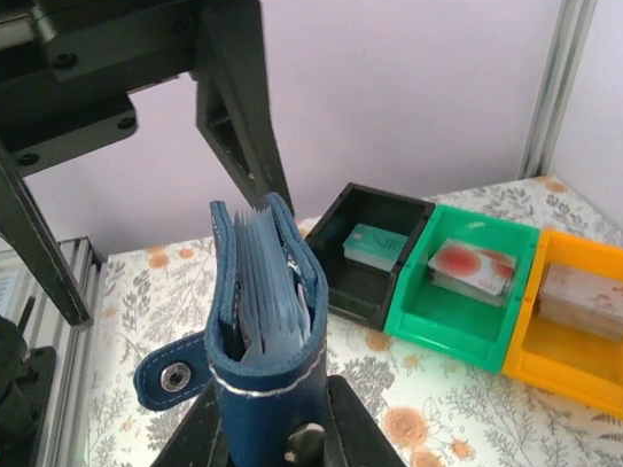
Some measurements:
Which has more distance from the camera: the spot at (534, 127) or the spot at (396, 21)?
The spot at (534, 127) is the more distant one.
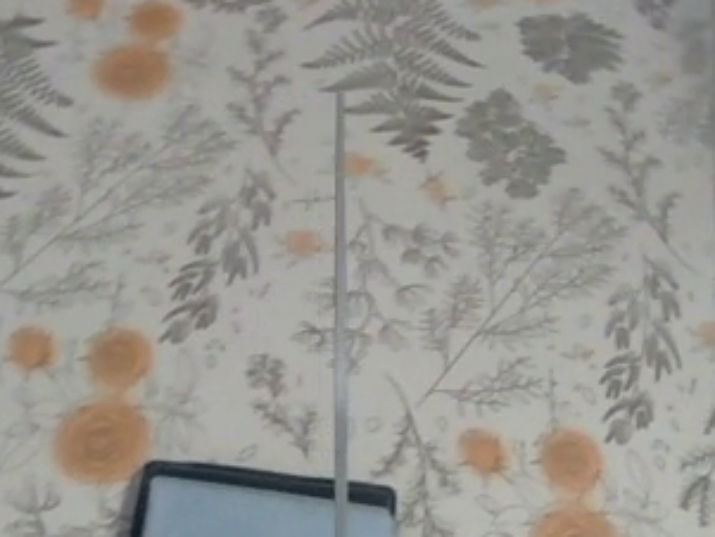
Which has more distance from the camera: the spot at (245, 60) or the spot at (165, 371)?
The spot at (245, 60) is the more distant one.
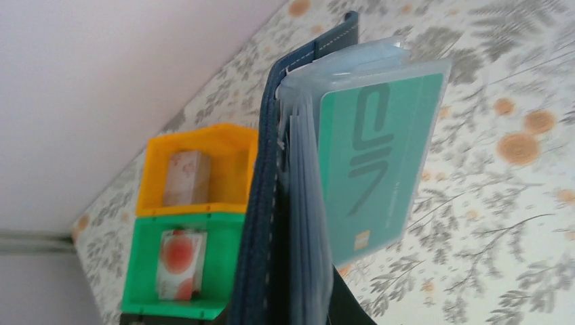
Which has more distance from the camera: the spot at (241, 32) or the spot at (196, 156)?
The spot at (241, 32) is the more distant one.
